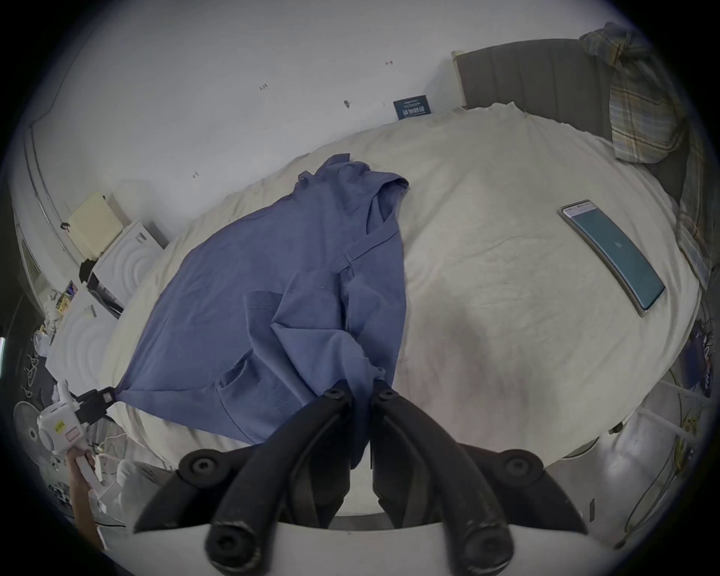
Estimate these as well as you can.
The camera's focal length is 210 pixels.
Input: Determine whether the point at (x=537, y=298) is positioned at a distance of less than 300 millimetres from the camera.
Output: Yes.
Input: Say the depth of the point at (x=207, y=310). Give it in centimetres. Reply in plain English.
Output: The point at (x=207, y=310) has a depth from the camera of 28.5 centimetres.
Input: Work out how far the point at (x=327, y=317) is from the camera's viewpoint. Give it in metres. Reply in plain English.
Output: Relative to the camera, the point at (x=327, y=317) sits at a depth of 0.169 metres.
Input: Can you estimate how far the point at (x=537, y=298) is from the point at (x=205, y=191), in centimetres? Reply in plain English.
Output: The actual distance between the point at (x=205, y=191) and the point at (x=537, y=298) is close to 156.1 centimetres.
